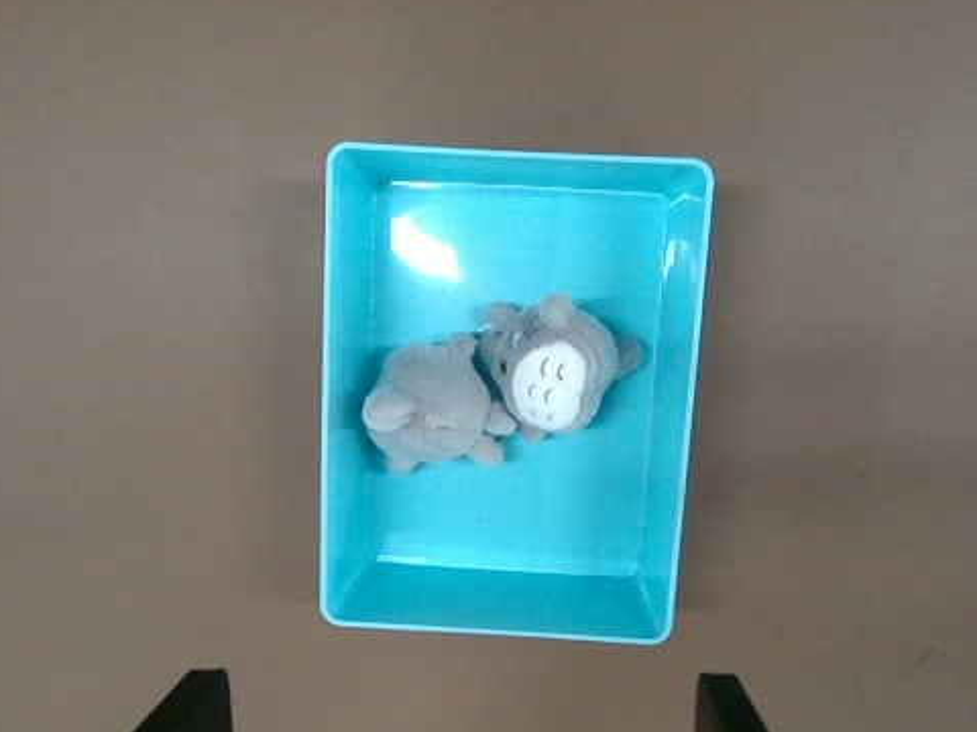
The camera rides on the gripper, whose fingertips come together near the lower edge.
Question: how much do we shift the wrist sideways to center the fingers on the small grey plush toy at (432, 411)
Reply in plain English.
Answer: Close to 4.6 cm left.

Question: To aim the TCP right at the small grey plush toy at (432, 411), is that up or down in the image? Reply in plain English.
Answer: Camera frame says up.

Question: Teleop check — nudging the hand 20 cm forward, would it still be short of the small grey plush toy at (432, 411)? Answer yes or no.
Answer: Yes.

